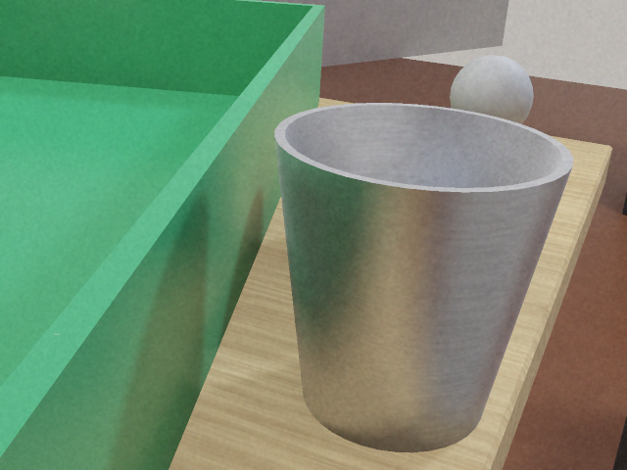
The actual distance between the cup near (409, 260) and the ball near (493, 88) is close to 35.2 centimeters.
Ranking the cup near (409, 260) and the spot at pixel (279, 55) by depth, the farther comes out as the spot at pixel (279, 55).
The range from the camera to the spot at pixel (309, 180) is 21.0 centimeters.
Seen from the camera, the ball near (493, 88) lies further off than the spot at pixel (62, 332) by about 37.7 centimeters.
Looking through the camera, the spot at pixel (105, 2) is about 60.4 centimeters away.
The distance from the spot at pixel (62, 332) to the spot at pixel (226, 23) is 48.3 centimeters.
The camera sees the spot at pixel (226, 23) at a depth of 60.1 centimeters.
